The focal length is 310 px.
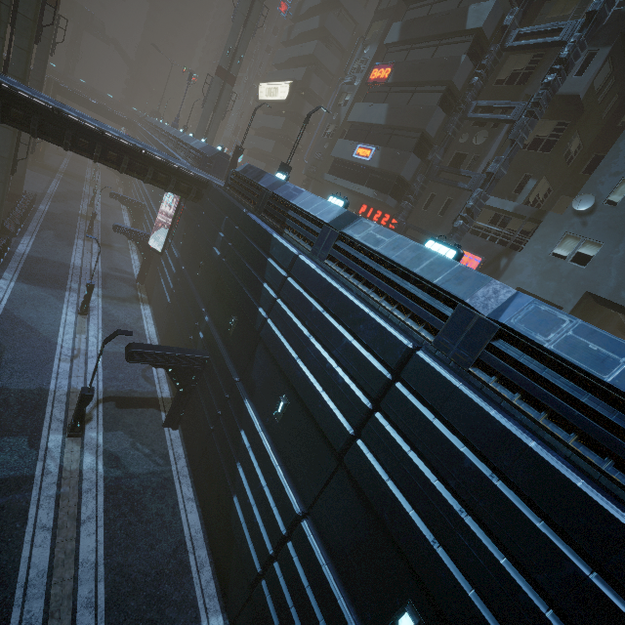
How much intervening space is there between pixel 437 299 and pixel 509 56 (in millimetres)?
22500

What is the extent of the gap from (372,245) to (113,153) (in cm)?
1691

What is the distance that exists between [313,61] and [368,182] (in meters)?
26.9

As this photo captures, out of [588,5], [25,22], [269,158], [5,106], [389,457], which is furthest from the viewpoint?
[269,158]

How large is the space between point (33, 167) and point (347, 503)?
62.2m

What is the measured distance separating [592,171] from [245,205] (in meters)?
21.4

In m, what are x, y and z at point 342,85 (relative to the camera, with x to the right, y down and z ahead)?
(2.93, -22.34, 30.75)

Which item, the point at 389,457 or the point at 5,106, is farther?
the point at 5,106

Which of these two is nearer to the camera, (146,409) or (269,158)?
(146,409)

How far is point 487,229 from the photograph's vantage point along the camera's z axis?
20.0m

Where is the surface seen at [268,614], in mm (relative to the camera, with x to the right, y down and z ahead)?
(-1313, 8931, 9234)

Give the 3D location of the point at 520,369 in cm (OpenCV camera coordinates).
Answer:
(411, 113, 620)

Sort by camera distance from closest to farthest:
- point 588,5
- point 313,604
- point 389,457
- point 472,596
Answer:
point 472,596
point 389,457
point 313,604
point 588,5

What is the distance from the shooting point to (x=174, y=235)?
25750mm

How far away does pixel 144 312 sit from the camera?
1011 inches

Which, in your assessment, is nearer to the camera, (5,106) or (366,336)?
(366,336)

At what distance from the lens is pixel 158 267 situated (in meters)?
27.3

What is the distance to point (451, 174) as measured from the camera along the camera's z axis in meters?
21.6

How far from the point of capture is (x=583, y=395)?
208 inches

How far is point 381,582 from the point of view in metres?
7.04

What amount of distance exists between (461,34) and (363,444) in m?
25.5

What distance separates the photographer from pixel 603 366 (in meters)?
5.30

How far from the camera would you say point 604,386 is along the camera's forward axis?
16.9ft
